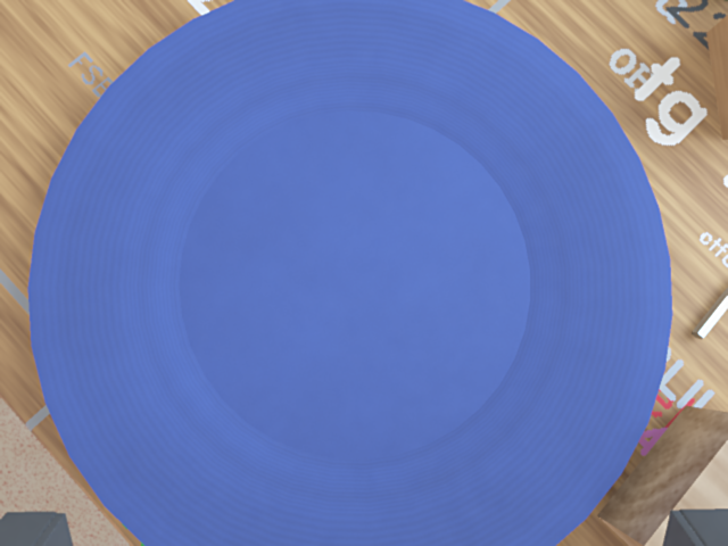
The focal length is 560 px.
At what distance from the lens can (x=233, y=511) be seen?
0.20 meters

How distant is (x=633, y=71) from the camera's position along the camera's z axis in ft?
0.80

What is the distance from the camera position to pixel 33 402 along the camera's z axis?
21.6 centimetres

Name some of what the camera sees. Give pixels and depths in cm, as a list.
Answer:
- plate (350,283): 22.3 cm

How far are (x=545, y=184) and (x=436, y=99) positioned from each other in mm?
57

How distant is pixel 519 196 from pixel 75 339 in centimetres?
18.2

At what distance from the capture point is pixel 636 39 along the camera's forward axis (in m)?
0.25

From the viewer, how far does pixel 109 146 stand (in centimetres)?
21.7

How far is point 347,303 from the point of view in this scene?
0.728 ft

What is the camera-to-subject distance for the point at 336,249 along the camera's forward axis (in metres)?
0.23

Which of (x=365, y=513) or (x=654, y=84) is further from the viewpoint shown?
(x=654, y=84)

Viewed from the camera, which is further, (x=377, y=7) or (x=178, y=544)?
(x=377, y=7)

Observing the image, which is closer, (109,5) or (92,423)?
(92,423)

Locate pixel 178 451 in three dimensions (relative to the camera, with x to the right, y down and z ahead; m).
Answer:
(-0.069, 0.066, 0.205)

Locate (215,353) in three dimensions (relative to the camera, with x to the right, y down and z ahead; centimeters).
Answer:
(-5.8, 3.1, 21.7)

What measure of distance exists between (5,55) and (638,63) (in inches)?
10.74

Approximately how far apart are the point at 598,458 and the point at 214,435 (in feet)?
0.47

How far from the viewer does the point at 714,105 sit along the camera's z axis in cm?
24.4
